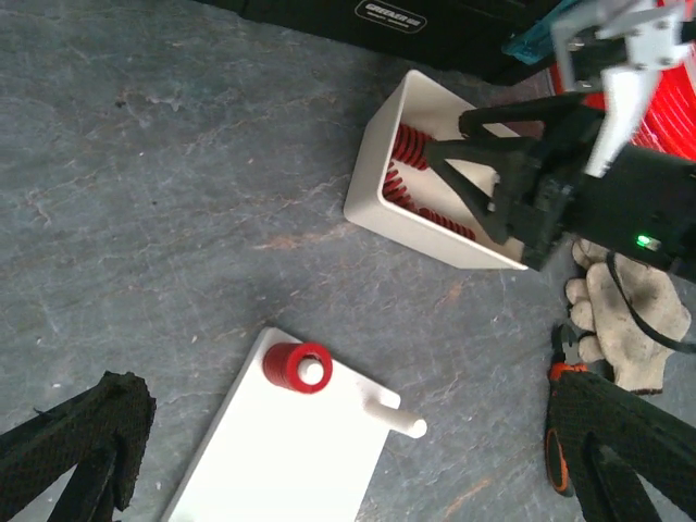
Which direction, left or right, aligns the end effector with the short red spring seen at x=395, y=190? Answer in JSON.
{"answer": "right"}
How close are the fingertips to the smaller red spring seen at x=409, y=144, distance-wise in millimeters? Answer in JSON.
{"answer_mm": 296}
